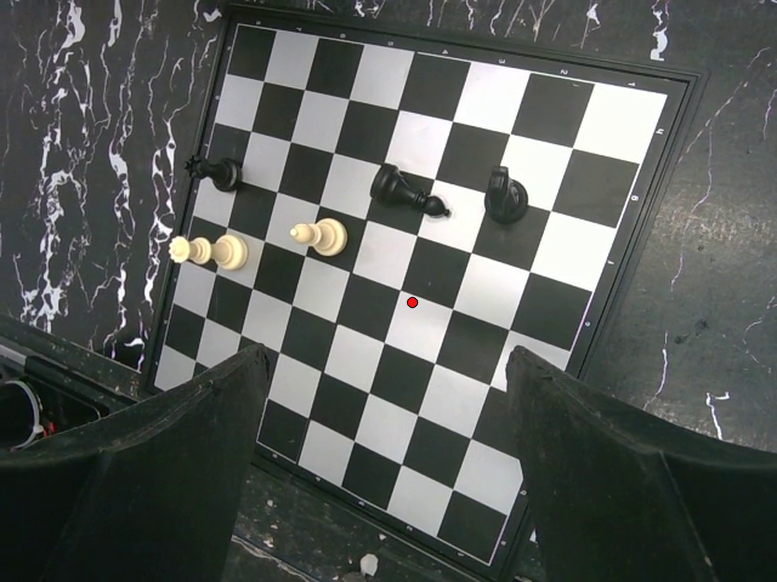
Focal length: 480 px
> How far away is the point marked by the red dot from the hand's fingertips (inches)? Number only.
5.9
